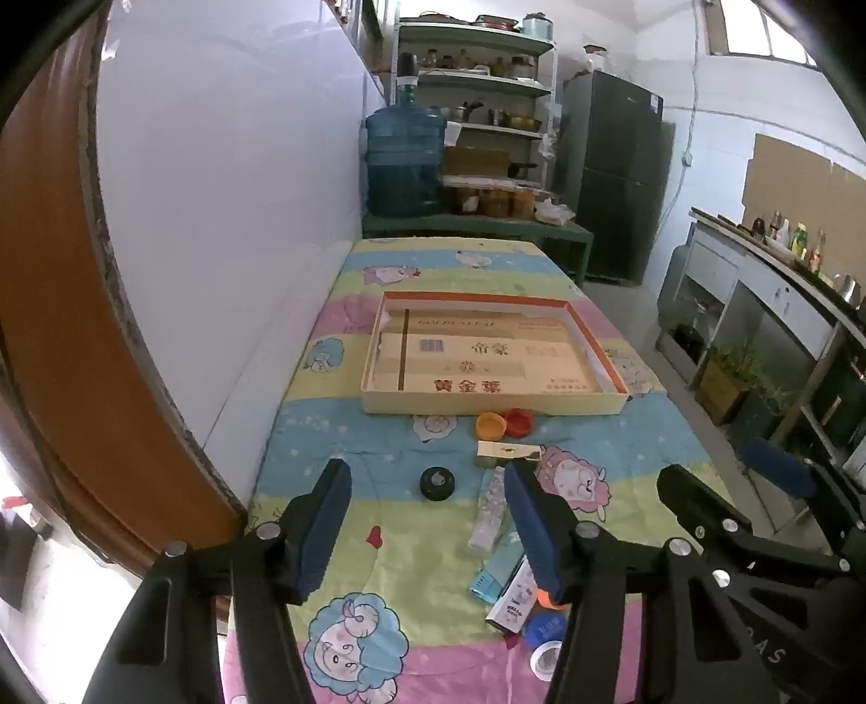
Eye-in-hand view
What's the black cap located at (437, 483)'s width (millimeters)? 30 millimeters or so.
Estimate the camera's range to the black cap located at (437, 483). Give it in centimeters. 27.1 centimeters.
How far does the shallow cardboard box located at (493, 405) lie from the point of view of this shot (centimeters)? Somewhere near 33.6 centimeters.
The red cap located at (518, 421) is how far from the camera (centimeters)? 33.2 centimeters or so.
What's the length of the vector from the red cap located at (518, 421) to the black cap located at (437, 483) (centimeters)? Estimated: 11.4 centimeters.
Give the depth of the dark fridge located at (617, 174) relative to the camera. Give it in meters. The depth is 1.592 meters.
